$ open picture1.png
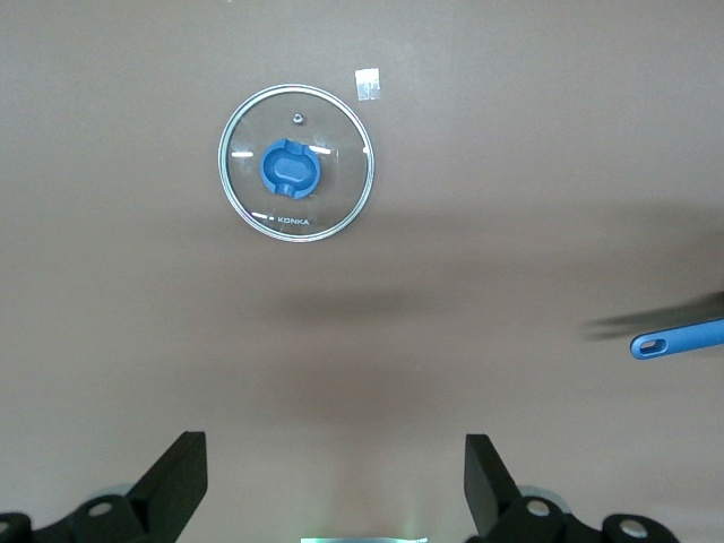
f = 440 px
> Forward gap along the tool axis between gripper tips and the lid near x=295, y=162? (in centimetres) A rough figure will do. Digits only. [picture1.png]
30
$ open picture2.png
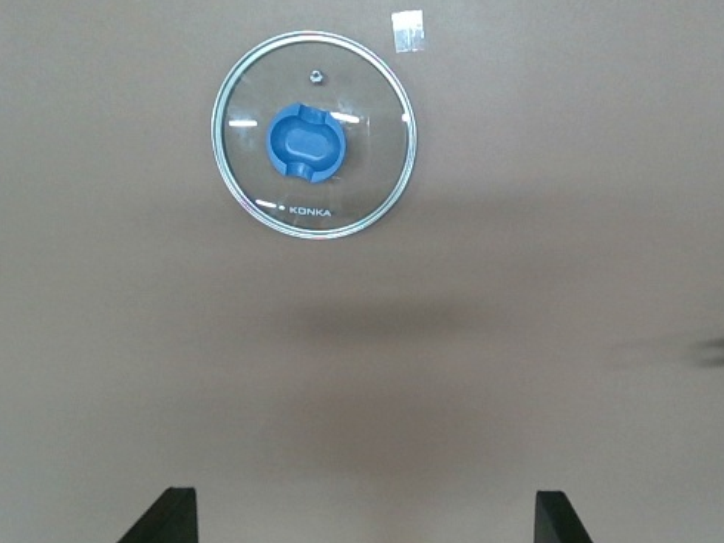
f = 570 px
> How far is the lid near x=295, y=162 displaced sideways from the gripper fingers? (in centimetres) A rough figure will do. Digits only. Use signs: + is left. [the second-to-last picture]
6
